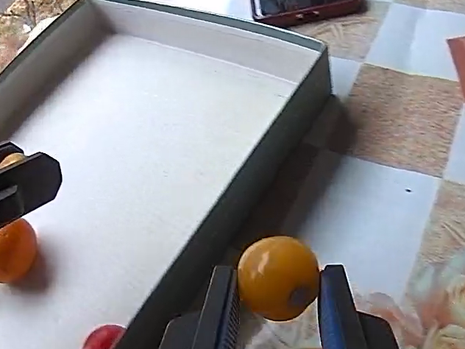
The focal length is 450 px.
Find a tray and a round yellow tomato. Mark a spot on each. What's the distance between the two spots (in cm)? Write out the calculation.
Tray: at (169, 105), depth ≈ 26.4 cm
Round yellow tomato: at (279, 277), depth ≈ 11.2 cm
Gap in the image plane ≈ 9.1 cm
Depth gap = 26.4 − 11.2 = 15.2 cm
Total distance = √(gap in the image plane² + depth gap²) = √(9.1² + 15.2²) = 17.7 cm
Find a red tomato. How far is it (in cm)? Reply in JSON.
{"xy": [101, 344], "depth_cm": 15.6}
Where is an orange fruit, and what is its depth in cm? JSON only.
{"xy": [7, 249], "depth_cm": 19.1}
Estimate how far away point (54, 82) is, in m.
0.300
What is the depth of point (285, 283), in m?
0.112
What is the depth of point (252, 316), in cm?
18.4
